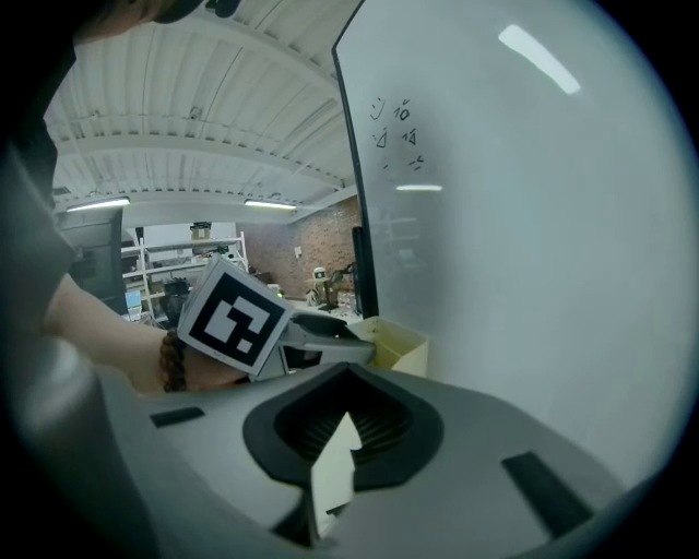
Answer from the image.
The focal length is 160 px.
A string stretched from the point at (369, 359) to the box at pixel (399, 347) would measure 7 centimetres.
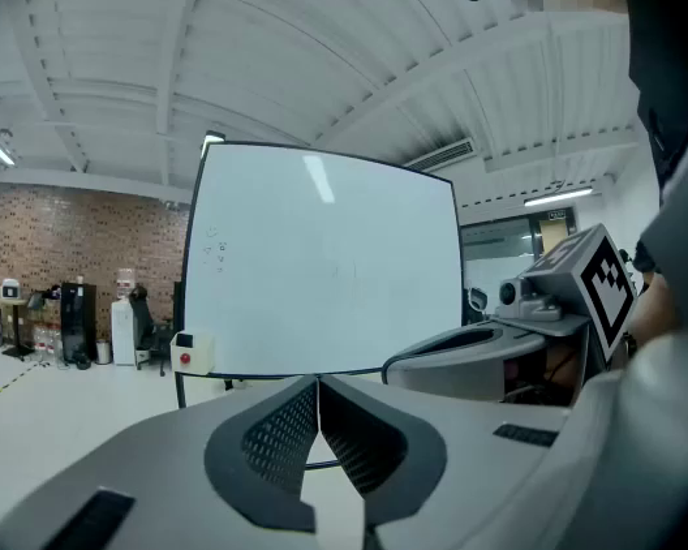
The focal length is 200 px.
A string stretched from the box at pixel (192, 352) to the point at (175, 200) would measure 347 centimetres.
